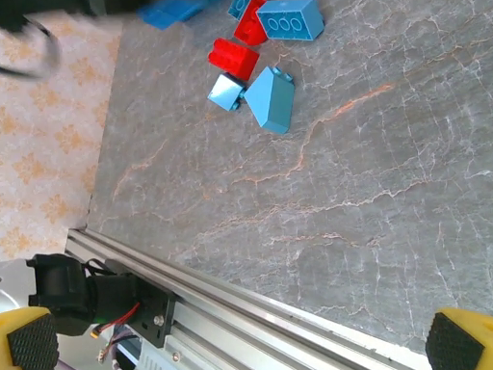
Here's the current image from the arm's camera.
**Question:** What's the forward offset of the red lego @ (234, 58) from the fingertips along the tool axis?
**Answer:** 367 millimeters

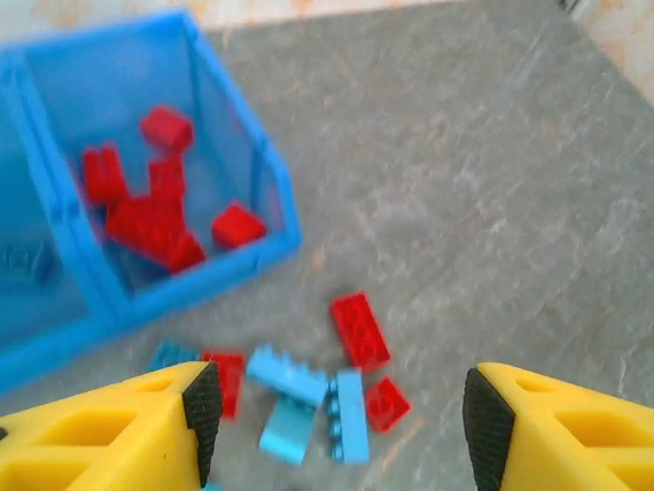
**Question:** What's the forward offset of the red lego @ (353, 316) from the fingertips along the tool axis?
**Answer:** 246 millimeters

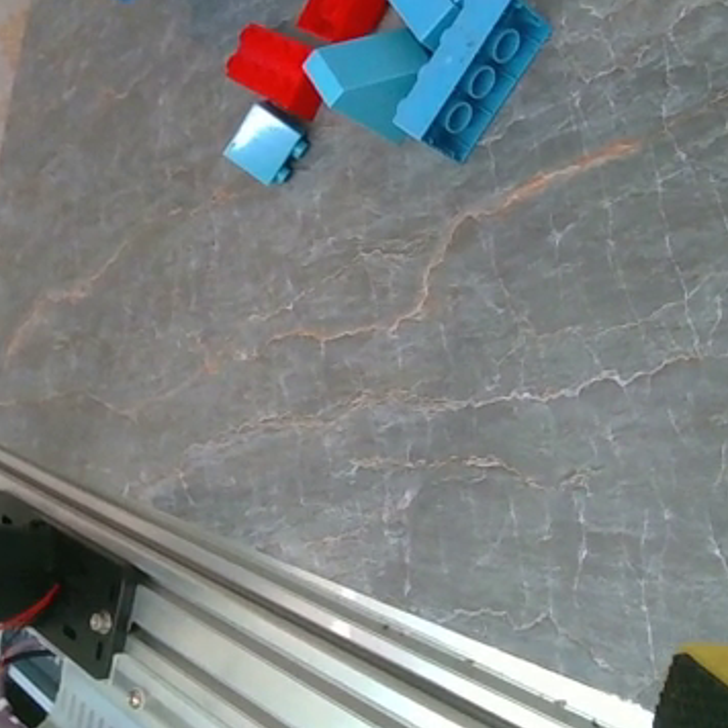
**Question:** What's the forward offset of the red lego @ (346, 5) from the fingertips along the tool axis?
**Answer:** 351 millimeters

